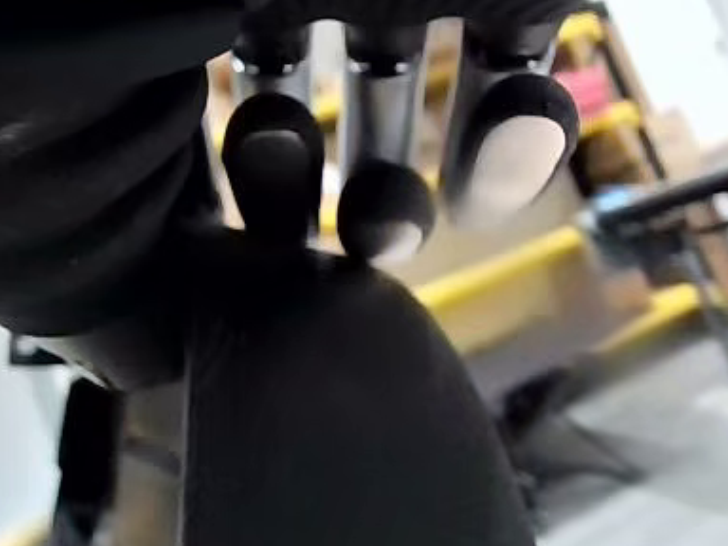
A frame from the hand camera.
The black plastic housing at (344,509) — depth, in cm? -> Maybe 7.9cm.
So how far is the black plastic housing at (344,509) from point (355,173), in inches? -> Best guess: 2.7in.
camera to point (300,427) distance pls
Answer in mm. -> Roughly 84mm.
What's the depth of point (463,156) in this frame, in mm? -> 117mm or so.
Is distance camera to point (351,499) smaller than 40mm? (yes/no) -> no
